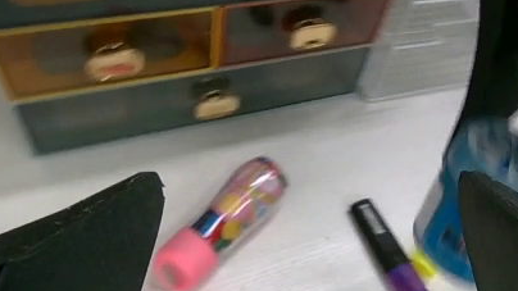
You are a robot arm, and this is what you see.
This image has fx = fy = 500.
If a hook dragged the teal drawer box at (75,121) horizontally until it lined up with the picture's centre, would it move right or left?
right
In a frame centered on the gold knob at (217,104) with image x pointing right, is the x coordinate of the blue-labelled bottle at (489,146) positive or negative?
positive
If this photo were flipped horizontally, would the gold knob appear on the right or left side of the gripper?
right
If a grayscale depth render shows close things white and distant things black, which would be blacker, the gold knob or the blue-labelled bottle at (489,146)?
the gold knob
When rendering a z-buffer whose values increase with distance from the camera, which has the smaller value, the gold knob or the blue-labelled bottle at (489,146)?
the blue-labelled bottle
